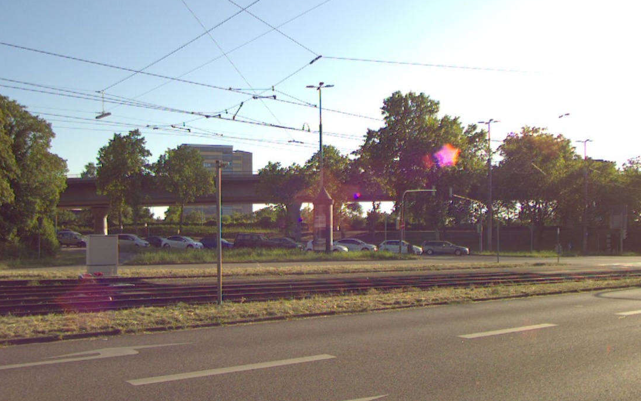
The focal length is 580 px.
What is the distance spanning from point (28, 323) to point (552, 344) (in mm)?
7911

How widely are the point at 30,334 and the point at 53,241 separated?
1512 inches

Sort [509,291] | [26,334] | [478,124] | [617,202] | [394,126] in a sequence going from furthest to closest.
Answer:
1. [617,202]
2. [478,124]
3. [394,126]
4. [509,291]
5. [26,334]

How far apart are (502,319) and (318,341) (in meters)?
4.67

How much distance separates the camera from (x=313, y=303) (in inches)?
495

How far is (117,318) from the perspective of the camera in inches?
372

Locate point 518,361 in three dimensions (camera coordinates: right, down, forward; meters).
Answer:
(2.41, 1.92, 7.46)

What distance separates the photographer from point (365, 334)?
907 centimetres

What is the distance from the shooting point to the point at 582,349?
8.40 m

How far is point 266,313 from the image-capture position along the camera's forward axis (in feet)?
37.4

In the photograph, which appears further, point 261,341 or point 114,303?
point 114,303

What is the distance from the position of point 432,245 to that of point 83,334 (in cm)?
5520

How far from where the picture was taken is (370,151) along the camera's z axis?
6817 cm

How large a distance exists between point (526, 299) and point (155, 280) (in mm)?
11583

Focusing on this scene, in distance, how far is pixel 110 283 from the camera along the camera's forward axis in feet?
60.0

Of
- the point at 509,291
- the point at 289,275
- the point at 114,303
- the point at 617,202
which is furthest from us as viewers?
the point at 617,202

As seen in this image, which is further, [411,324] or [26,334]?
[411,324]

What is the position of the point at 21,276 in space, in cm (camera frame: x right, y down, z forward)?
(-1023, 248, 1849)

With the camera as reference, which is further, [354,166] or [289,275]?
[354,166]

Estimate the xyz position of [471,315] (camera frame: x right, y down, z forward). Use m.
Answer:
(2.98, 2.23, 12.00)

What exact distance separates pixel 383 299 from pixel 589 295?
6.56 metres

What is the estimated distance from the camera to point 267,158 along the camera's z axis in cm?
7426

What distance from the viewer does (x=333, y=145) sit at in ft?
236
